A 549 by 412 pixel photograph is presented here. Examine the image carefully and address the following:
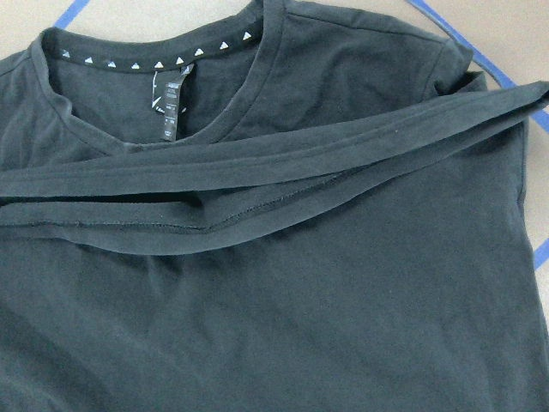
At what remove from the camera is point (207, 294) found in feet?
0.957

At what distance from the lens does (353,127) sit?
0.916 ft

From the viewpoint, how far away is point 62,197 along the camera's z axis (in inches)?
11.93

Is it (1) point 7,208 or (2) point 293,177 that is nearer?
(2) point 293,177

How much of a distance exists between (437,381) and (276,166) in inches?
7.22

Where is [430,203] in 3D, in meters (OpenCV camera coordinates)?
(0.114, -0.001, 0.292)

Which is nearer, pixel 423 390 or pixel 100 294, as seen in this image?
pixel 423 390

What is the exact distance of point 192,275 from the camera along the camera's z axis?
29.5 centimetres

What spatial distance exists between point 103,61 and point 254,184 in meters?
0.160

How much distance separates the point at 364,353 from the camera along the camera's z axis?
0.910ft

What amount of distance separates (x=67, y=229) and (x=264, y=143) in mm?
166

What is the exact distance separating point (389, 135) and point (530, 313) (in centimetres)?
15.3

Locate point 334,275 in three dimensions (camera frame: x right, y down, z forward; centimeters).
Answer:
(4.3, 5.1, 28.9)

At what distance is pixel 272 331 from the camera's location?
289 millimetres

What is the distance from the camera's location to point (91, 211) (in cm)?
29.6

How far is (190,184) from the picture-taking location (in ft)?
0.944

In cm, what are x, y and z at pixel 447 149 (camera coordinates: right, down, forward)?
(12.0, -3.8, 27.7)

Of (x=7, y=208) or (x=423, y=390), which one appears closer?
(x=423, y=390)

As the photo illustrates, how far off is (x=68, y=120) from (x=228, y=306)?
198 millimetres

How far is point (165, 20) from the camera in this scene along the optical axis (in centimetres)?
31.5

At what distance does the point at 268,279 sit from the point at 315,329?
48mm
